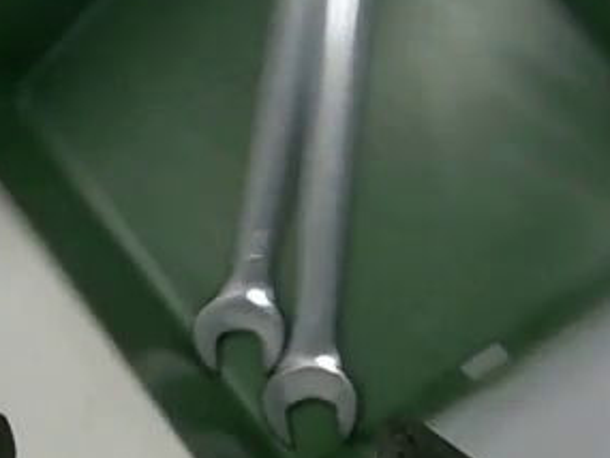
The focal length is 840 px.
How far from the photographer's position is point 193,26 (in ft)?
1.035

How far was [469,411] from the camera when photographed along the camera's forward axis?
0.306 m

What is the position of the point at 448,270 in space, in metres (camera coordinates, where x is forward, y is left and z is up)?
(0.303, -0.050, -0.015)

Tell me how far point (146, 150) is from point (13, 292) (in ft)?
0.278

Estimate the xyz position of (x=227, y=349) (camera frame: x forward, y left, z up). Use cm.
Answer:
(32.0, 3.0, -4.7)

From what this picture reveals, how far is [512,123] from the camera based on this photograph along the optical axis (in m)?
0.296

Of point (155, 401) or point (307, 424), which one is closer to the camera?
point (155, 401)

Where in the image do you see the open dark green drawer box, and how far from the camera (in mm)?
(559, 140), 293 mm

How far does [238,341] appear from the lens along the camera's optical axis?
0.320 metres

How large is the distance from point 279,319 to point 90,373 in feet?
0.283

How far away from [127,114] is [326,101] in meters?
0.077

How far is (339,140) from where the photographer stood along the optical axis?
30.4 centimetres

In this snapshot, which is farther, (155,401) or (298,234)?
(298,234)

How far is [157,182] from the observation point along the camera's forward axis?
0.322m

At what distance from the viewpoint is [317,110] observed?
1.000 ft

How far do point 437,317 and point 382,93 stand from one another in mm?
82

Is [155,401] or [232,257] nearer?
[155,401]

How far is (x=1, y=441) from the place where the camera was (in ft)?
0.456
